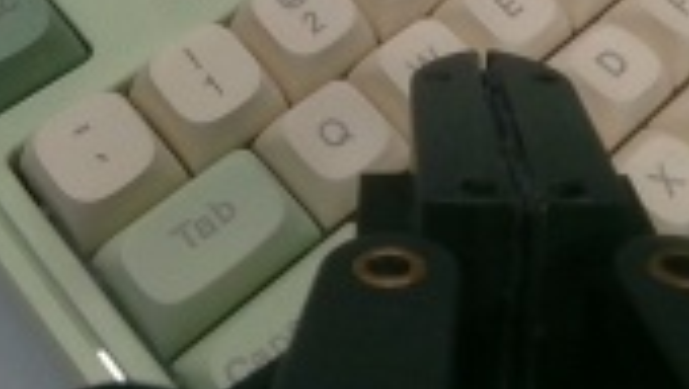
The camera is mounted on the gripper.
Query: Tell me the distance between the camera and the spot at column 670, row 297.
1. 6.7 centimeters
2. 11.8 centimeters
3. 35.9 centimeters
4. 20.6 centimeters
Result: 1
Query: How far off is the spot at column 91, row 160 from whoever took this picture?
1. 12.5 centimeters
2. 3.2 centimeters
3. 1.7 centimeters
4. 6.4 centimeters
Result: 1
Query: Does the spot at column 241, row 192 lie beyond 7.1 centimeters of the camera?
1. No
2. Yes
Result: 2
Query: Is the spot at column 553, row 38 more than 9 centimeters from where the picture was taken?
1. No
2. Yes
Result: 2
